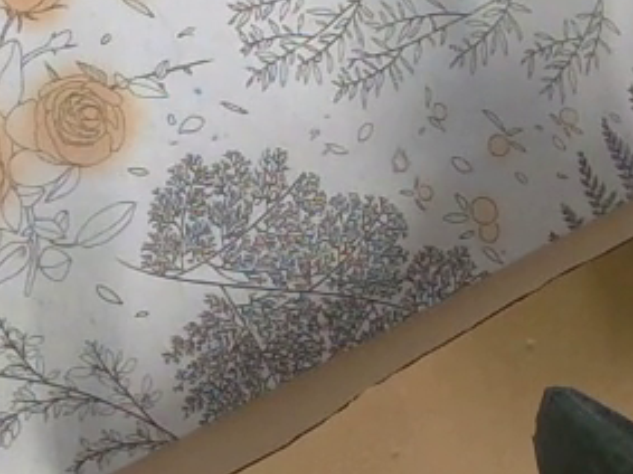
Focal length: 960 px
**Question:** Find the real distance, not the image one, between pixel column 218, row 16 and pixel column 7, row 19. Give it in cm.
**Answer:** about 6 centimetres

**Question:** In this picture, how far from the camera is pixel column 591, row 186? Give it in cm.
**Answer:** about 36 centimetres

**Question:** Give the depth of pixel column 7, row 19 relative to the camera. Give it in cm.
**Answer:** about 27 centimetres

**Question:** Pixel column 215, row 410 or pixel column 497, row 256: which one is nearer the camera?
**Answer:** pixel column 215, row 410

